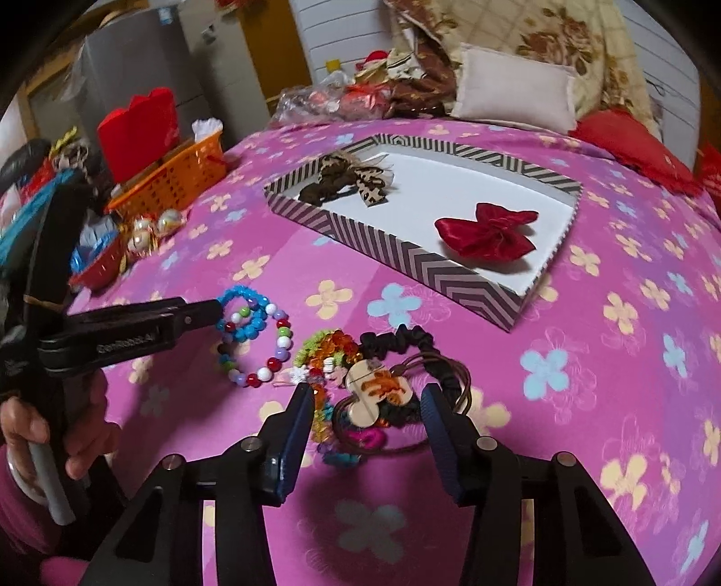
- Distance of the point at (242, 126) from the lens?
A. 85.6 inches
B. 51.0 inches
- B. 51.0 inches
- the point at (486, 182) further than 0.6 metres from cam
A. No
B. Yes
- A. No
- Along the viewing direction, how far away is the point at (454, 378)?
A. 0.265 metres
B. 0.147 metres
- B. 0.147 metres
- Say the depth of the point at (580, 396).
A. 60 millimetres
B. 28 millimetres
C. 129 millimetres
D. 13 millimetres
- C. 129 millimetres
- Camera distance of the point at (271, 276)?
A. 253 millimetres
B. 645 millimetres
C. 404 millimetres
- A. 253 millimetres
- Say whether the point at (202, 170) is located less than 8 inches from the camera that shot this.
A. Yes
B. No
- B. No
